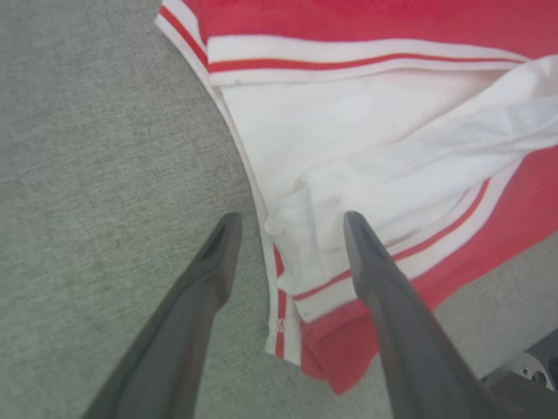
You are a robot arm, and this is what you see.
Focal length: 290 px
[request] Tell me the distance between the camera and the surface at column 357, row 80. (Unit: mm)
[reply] Approximately 120 mm
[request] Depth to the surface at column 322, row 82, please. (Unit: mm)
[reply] Approximately 119 mm
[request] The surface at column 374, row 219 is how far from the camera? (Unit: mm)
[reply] Approximately 114 mm
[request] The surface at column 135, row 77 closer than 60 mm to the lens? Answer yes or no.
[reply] No
